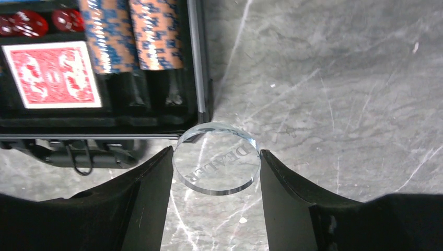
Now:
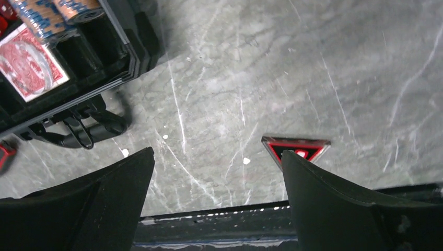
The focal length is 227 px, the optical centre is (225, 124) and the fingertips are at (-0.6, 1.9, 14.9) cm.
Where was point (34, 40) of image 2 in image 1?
[81, 60]
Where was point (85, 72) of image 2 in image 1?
[122, 105]
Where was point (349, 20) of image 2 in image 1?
[366, 143]
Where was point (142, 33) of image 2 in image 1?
[209, 100]
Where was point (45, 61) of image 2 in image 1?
[83, 82]
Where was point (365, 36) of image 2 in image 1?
[371, 157]
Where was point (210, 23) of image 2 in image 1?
[264, 107]
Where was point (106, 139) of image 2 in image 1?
[105, 168]
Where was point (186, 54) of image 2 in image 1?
[230, 121]
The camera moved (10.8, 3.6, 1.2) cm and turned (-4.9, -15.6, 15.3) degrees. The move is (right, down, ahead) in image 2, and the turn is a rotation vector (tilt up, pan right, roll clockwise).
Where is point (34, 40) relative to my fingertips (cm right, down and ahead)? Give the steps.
Match in image 1: (81, 60)
Lens distortion: small
With the camera's turn undone = (81, 60) rotated by (4.9, 15.6, -15.3) degrees = (142, 77)
Disparity in x = 142 - 34 = 108 px
Pixels from centre = 142 - 225 = -83 px
Depth = (focal length × move right - pixels from centre × move ahead) / disparity = (227 × 10.8 - (-83) × 1.2) / 108 = (2451.6 - (-99.6)) / 108 = 2551.2 / 108 = 23.6 cm
Right of the camera ≈ -20.1 cm
Down from the camera ≈ -8.8 cm
Offset = (right, down, depth) - fingertips = (-20.1, -8.8, 23.6) - (-0.6, 1.9, 14.9) = (-19.5, -10.7, 8.7) cm
Between the fingers? no
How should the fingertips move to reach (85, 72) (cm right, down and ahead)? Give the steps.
Match in image 1: (122, 105)
Lens distortion: small
With the camera's turn undone = (122, 105) rotated by (4.9, 15.6, -15.3) degrees = (185, 106)
Disparity in x = 185 - 85 = 100 px
Pixels from centre = 185 - 225 = -40 px
Depth = (focal length × move right - pixels from centre × move ahead) / disparity = (227 × 10.8 - (-40) × 1.2) / 100 = (2451.6 - (-48)) / 100 = 2499.6 / 100 = 25.0 cm
Right of the camera = (x - centre x) × depth / focal length = (85 - 225) × 25.0 / 227 = -15.4 cm
Down from the camera = (y - centre y) × depth / focal length = (72 - 124) × 25.0 / 227 = -5.7 cm
Offset = (right, down, depth) - fingertips = (-15.4, -5.7, 25.0) - (-0.6, 1.9, 14.9) = (-14.8, -7.6, 10.1) cm
Between the fingers? no
